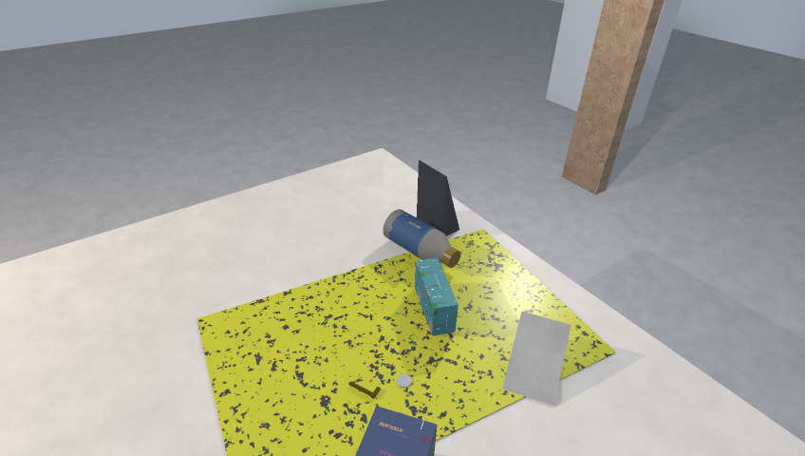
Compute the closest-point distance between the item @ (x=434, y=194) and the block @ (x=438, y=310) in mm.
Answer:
119
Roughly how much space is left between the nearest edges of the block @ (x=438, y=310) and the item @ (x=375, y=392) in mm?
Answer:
109
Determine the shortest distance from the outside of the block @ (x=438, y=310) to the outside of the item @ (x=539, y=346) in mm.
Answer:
79
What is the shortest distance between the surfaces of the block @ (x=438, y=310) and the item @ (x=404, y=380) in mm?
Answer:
73
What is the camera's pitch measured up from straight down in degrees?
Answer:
54
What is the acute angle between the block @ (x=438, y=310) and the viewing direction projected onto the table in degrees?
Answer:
13
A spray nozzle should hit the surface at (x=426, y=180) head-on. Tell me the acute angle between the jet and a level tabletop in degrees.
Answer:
0
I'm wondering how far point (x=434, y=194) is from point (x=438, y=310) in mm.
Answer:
241
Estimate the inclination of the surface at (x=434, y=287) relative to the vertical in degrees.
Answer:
90
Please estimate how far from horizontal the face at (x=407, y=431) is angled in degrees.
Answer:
0
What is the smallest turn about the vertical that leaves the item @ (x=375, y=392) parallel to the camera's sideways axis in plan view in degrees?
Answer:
30
